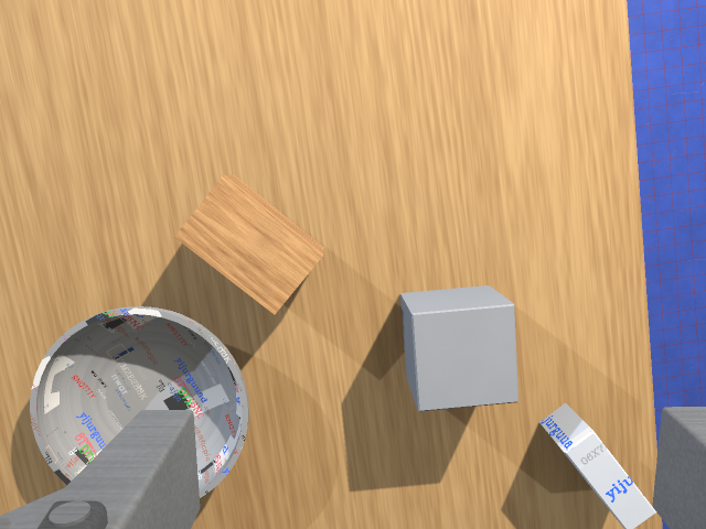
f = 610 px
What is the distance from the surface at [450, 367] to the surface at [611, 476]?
0.110 m
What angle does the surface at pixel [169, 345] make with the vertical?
68°
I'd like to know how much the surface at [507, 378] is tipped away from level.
0°
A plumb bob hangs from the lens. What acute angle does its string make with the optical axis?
9°
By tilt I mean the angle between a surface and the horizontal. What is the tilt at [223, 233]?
0°
